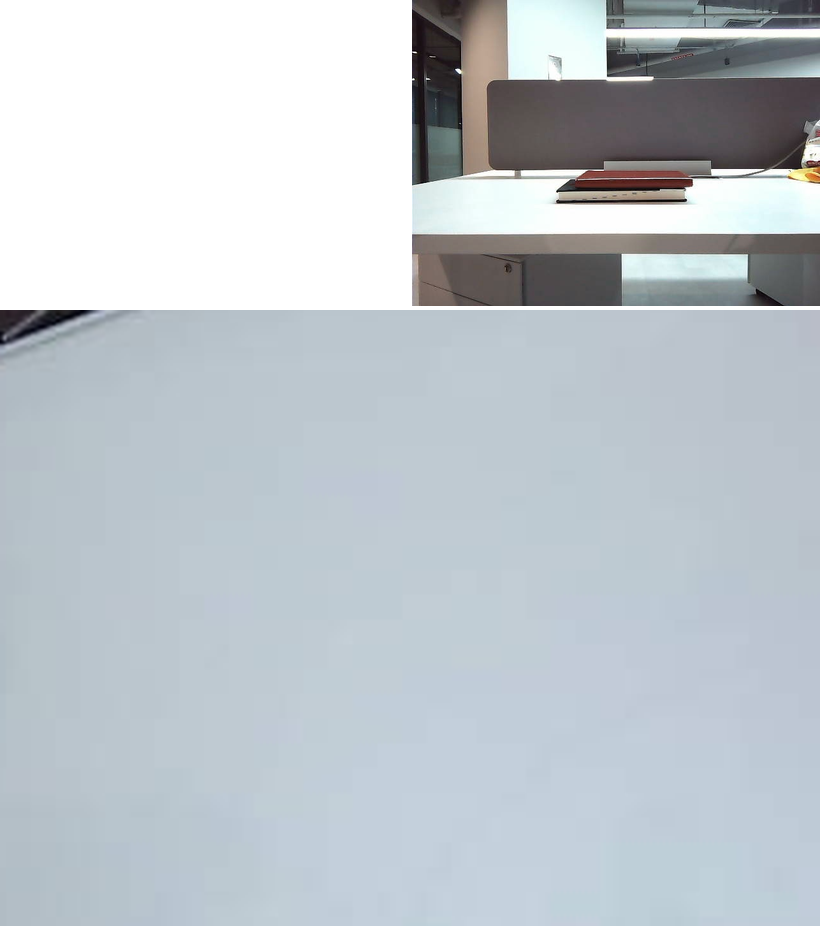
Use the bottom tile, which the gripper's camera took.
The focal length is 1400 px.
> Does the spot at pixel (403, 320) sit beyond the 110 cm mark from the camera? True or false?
False
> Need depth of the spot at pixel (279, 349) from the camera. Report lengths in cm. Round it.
Approx. 62 cm
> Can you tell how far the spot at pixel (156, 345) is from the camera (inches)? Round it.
Approx. 26 in
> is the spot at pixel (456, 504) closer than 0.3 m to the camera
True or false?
False
